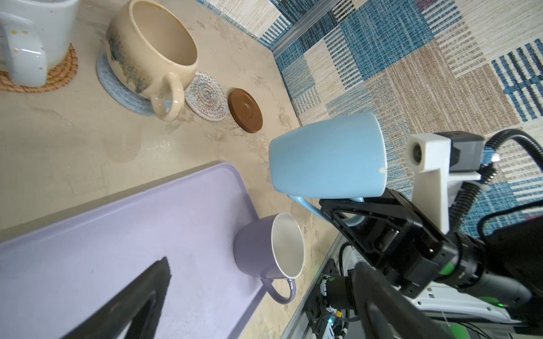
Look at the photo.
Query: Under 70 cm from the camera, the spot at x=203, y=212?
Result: yes
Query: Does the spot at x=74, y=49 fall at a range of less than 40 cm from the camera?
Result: yes
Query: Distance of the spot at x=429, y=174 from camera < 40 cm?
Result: yes
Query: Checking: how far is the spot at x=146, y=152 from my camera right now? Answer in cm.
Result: 26.3
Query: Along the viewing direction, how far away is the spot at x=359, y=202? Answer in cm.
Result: 20.9
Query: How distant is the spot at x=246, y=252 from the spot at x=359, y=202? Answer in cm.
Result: 17.7
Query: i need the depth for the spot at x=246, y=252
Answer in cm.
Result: 28.9
